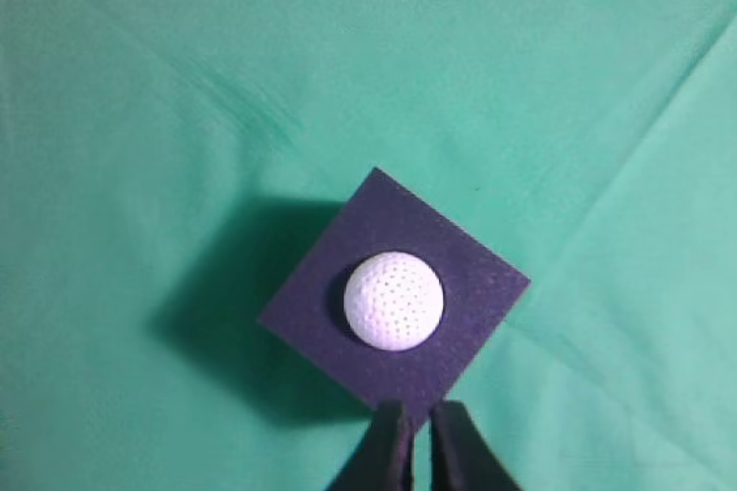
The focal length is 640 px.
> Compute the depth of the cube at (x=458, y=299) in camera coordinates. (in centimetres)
about 25.7 centimetres
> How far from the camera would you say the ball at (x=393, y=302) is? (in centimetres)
about 24.6 centimetres
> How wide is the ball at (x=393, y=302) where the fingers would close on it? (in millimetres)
about 39 millimetres
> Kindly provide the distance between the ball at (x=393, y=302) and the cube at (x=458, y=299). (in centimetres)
about 2.7 centimetres
